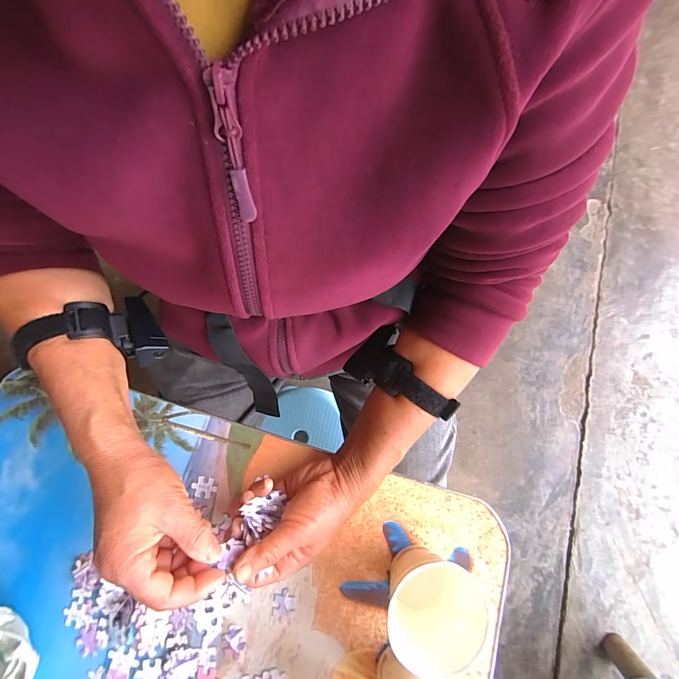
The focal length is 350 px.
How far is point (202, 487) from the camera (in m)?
0.37
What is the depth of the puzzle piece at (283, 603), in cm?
33.7
